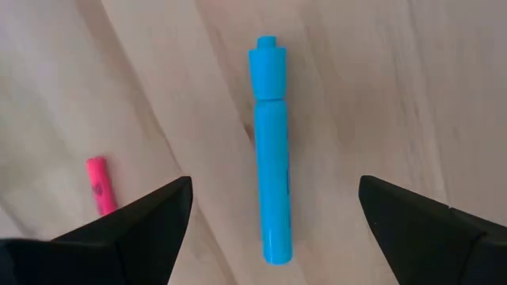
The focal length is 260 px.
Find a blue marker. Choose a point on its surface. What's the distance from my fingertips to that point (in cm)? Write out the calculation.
Where the fingertips would meet: pixel (279, 189), depth ≈ 11.0 cm
Blue marker: pixel (270, 150), depth ≈ 13.3 cm
Forward = object depth - fingertip depth = 13.3 - 11.0 = 2.3 cm
Right of the fingertips ≈ -0.2 cm
Down from the fingertips ≈ -1.6 cm
Straight-line distance = √(forward² + right² + down²) = √(2.3² + (-0.2)² + (-1.6)²) = 2.8 cm
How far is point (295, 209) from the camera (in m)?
0.16
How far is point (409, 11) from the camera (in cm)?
11.9
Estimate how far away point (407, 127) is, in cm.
13.5
